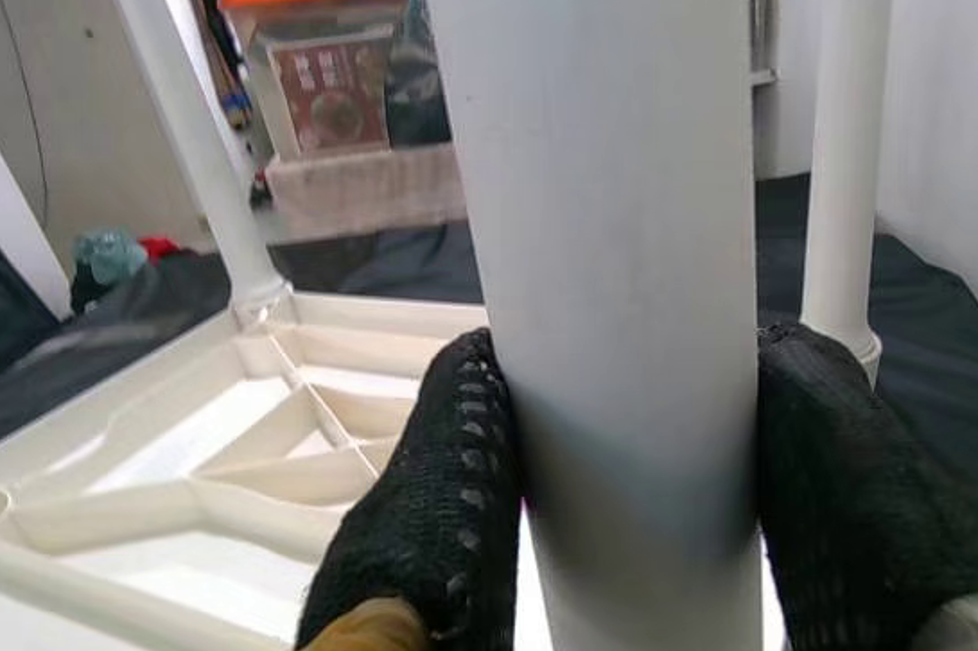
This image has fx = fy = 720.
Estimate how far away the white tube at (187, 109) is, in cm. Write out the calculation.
Physical size: about 3.3 cm
Edge pixels: (162, 120), (205, 103)
Size in pixels = sqrt((205 - 162)^2 + (120 - 103)^2) = 46 px
Distance from the camera = focal length * physical size / size in pixels = 720 * 3.3 / 46 = 51.7 cm
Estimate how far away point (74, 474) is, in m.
0.44
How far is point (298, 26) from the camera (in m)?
1.05
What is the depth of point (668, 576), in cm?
8.3
